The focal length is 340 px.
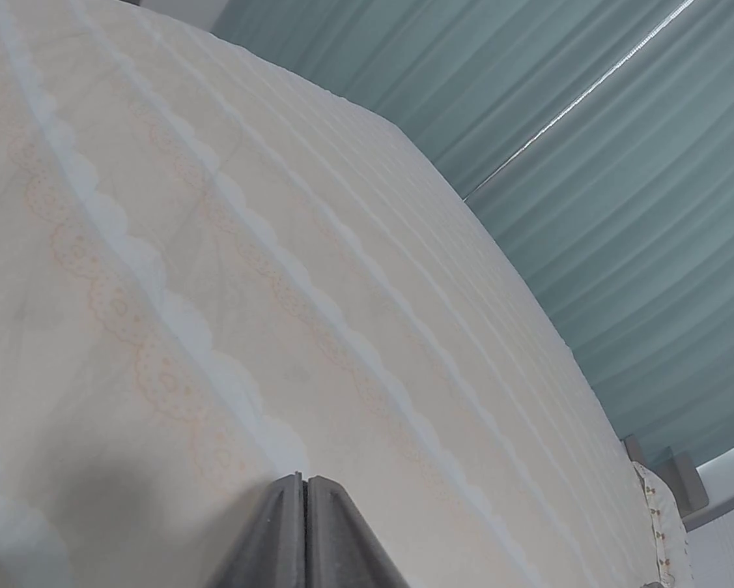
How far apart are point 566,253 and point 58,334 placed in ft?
4.889

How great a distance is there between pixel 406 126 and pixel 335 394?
1446mm

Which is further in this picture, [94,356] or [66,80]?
[66,80]

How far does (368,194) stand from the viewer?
34.3 cm

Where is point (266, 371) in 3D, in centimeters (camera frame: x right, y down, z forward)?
(-3.8, 3.0, 12.2)

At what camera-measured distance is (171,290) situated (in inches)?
4.32

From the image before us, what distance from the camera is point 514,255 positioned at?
1.344 metres

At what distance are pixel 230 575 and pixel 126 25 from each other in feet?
1.279

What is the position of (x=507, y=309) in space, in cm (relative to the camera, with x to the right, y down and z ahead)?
(22.5, 2.4, 53.4)

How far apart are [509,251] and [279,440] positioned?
1400mm

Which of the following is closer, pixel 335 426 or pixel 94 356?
pixel 94 356

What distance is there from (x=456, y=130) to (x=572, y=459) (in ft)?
4.135

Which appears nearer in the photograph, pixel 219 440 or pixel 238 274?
pixel 219 440

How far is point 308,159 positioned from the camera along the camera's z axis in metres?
0.285

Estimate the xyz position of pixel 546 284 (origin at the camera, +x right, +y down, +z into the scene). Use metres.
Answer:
(0.732, -0.043, 1.323)

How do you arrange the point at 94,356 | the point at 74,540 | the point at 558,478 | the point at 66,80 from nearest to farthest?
the point at 74,540
the point at 94,356
the point at 66,80
the point at 558,478

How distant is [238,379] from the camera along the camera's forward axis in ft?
0.361

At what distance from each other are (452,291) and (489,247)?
0.526m

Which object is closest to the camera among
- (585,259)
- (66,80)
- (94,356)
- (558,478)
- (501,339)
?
(94,356)

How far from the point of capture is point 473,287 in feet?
1.465

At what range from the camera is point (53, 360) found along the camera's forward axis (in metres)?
0.066

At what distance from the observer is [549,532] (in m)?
0.223

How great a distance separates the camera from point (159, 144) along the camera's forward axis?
0.152 meters
